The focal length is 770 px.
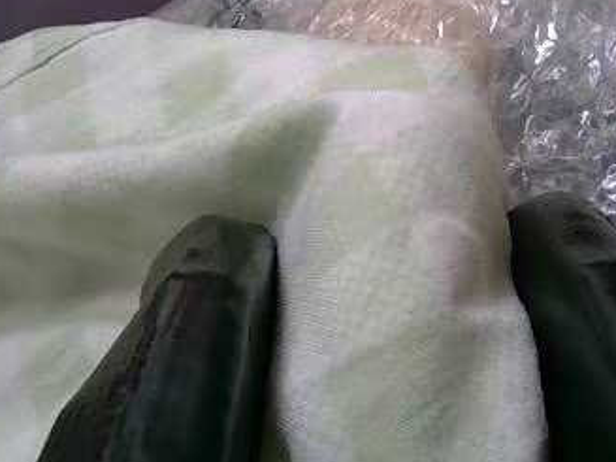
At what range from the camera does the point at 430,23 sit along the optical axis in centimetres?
13.6

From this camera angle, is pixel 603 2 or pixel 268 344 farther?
pixel 603 2

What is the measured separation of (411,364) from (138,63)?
7.7cm

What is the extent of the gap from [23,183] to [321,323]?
6.3cm

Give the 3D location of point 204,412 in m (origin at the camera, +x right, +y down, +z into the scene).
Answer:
(-0.008, 0.014, 0.062)

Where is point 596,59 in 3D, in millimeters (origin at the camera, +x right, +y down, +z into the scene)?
(52, -31, 133)

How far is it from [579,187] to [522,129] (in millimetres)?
14

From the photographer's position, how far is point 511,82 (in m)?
0.130

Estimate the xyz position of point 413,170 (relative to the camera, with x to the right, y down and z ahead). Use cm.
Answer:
(1.1, -0.6, 8.0)

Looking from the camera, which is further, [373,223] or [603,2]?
[603,2]

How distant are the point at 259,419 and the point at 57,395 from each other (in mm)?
65

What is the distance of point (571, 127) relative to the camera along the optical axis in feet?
0.426

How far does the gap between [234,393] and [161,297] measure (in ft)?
0.051

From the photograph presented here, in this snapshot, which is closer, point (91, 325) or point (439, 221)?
point (439, 221)

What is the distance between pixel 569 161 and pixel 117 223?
7.5 cm

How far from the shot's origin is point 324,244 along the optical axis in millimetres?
80

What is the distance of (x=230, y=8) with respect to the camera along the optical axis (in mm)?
167

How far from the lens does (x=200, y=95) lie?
0.107m

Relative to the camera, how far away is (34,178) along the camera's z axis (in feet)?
0.380

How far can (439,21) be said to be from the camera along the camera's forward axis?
0.444 ft

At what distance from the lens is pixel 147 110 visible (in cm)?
11.3
